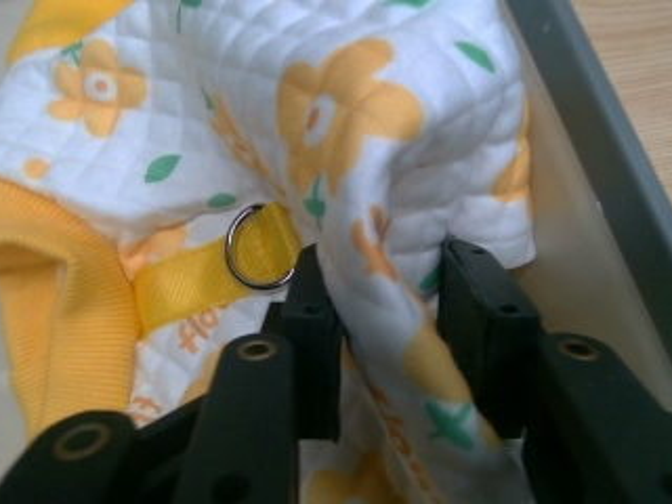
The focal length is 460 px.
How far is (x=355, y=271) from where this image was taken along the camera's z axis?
0.233 ft

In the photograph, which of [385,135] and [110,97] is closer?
[385,135]

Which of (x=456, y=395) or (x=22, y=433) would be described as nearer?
(x=456, y=395)

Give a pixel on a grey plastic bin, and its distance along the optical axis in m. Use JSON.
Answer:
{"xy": [622, 200], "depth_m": 0.089}

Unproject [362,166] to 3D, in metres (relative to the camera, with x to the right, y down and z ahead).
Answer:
(0.004, -0.013, 0.070)

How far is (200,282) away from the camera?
0.126 meters

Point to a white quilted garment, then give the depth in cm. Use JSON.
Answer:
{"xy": [362, 127], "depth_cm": 7.1}

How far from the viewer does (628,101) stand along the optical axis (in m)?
0.195

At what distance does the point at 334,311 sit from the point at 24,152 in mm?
111

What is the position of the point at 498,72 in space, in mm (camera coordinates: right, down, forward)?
(29, -32, 81)

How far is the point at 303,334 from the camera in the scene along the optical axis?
0.074 metres

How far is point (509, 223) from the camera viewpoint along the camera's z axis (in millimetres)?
94

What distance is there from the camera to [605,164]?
0.090 metres

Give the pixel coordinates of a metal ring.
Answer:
(261, 246)

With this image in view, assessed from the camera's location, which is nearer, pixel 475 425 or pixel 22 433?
pixel 475 425

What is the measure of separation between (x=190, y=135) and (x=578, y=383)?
11.7 centimetres

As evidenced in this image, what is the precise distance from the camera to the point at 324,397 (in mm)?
76

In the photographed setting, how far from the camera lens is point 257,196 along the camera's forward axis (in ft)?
0.404

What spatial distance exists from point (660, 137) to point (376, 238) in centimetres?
18.6

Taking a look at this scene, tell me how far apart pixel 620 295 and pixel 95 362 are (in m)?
0.131
